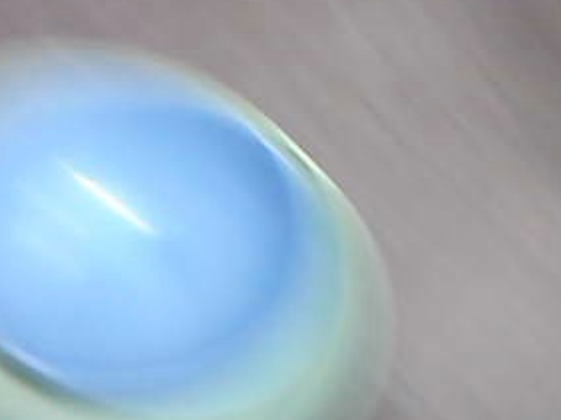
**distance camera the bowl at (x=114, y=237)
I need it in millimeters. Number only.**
363

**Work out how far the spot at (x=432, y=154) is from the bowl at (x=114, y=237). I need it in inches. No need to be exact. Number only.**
8

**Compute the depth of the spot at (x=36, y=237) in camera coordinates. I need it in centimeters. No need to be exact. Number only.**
36

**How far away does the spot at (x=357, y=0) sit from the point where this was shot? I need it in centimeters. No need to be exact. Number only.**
55

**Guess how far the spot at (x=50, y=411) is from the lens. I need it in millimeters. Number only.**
338

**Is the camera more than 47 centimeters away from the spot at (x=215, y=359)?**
no

